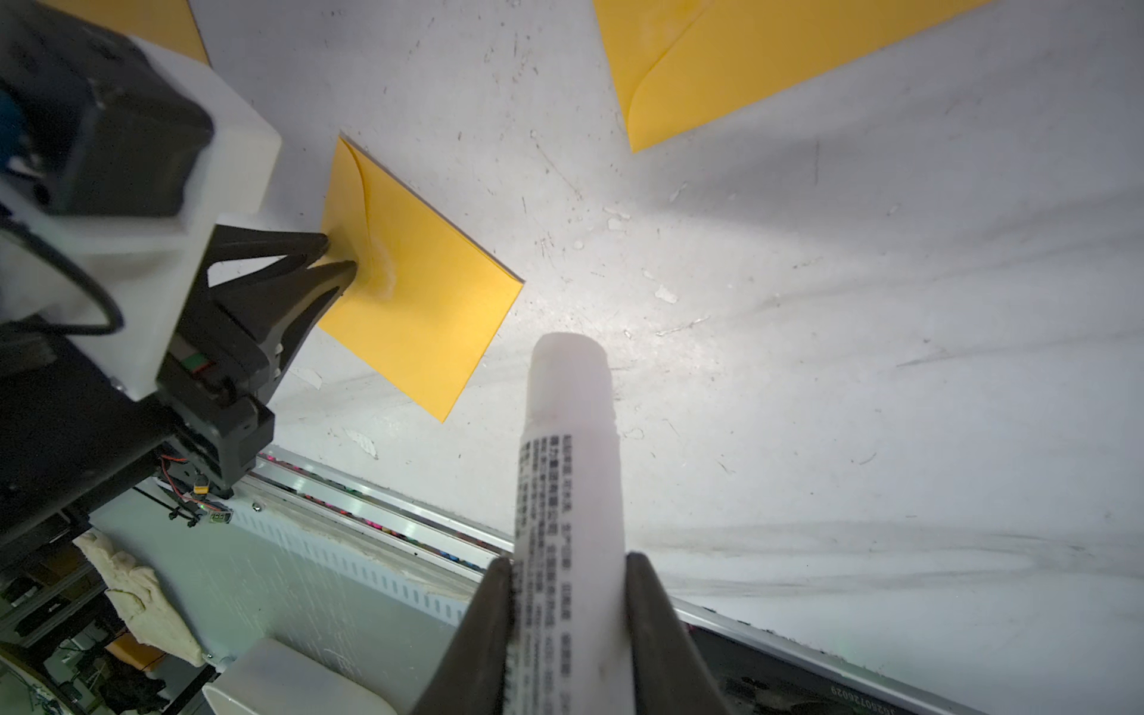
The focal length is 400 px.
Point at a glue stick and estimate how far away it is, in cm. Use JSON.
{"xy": [569, 644], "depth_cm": 6.7}
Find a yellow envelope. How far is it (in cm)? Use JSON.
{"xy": [419, 314], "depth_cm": 22.2}
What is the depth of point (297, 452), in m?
0.32
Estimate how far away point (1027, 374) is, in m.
0.15
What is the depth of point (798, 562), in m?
0.21
